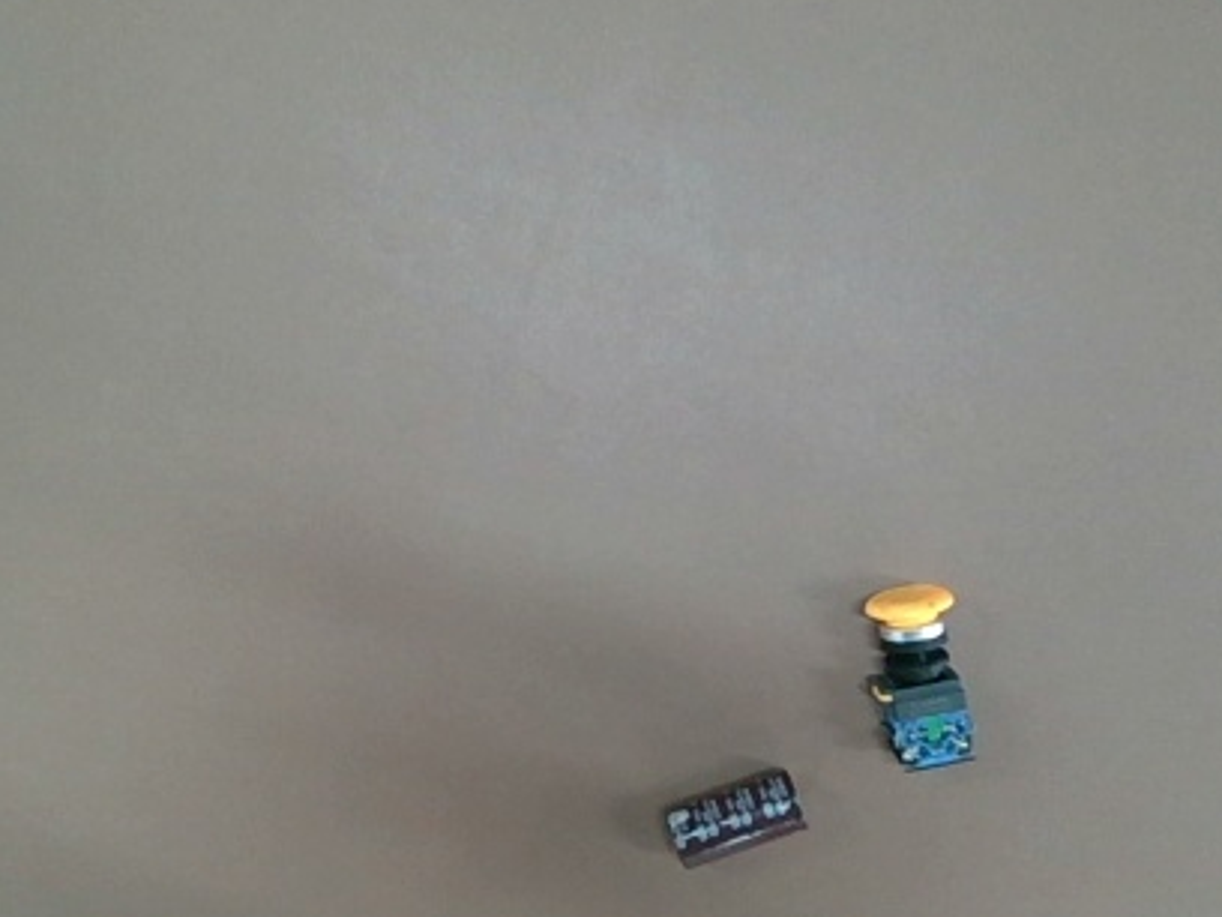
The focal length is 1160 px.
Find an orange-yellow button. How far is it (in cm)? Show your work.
Pixel: (915, 606)
Endpoints: (864, 606), (950, 606)
Size in the image = 950 − 864 = 86 px
Real size ≈ 3.7 cm
Distance = focal length × real size / size in the image = 1160 × 3.7 / 86 = 49.9 cm
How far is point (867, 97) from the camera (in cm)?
51.1
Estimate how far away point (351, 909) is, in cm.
58.3
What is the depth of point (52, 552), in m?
0.564
